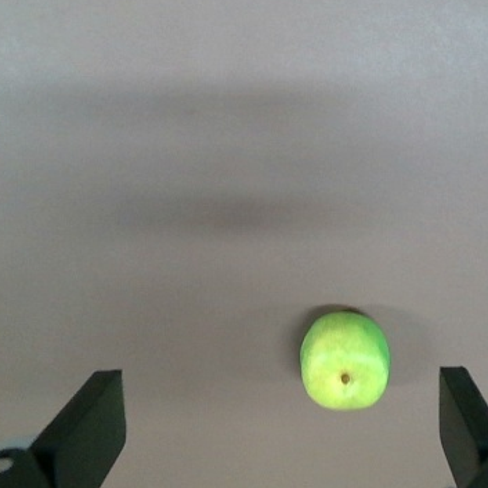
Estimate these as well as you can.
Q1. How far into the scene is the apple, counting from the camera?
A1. ~17.5 inches.

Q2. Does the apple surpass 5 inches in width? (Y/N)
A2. N.

